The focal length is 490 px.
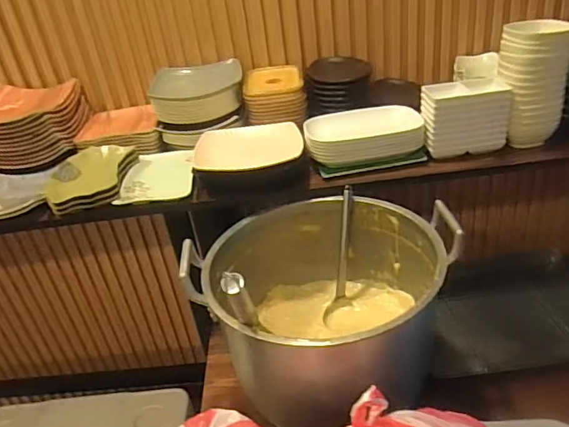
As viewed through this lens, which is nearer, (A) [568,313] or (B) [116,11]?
(A) [568,313]

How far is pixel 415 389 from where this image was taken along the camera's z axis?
78.8 centimetres

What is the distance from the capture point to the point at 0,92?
1.172m

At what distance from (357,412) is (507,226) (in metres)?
1.202

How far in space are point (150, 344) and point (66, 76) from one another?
2.238 ft

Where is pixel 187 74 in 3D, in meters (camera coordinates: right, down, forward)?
(-0.203, -0.291, 1.017)

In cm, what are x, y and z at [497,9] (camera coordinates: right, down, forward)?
(48.9, -46.7, 111.3)

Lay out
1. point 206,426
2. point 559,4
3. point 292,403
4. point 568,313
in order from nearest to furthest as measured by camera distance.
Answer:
point 206,426 → point 292,403 → point 568,313 → point 559,4

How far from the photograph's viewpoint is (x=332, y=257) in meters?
0.955

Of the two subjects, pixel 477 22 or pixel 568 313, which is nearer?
pixel 568 313

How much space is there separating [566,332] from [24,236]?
0.997m

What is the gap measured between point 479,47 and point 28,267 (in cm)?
108.6

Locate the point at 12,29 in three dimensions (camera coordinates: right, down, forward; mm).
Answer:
(-631, -427, 1124)

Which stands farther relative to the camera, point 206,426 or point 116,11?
point 116,11

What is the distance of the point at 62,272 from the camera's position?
2.926ft

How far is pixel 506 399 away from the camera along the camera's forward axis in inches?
31.27

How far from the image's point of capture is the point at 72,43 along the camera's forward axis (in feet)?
3.757

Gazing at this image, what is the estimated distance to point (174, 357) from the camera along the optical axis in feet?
3.314

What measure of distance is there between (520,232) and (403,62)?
0.647 m

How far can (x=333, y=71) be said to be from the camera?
1.096 m

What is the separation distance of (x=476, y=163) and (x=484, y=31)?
401 millimetres

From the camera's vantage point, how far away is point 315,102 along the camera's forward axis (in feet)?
3.420

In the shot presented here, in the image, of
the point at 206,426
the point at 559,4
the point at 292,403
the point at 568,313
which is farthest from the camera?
the point at 559,4
